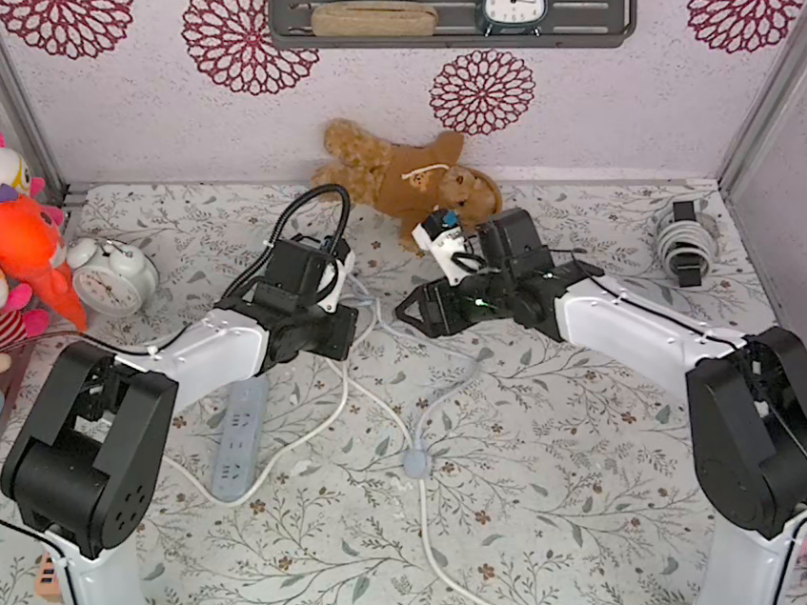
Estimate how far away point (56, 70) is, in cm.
109.7
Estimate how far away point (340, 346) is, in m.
0.87
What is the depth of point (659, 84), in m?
1.14
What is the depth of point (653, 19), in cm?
104.7
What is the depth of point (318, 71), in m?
1.11
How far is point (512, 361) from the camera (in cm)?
102.2
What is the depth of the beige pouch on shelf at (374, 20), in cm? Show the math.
True size ≈ 16.1 cm
Edge pixels: (312, 20), (437, 20)
Apparent size = 437 - 312 = 125 px
Focal length ≈ 710 px
Depth = focal length · true size / apparent size = 710 · 16.1 / 125 = 91.4 cm
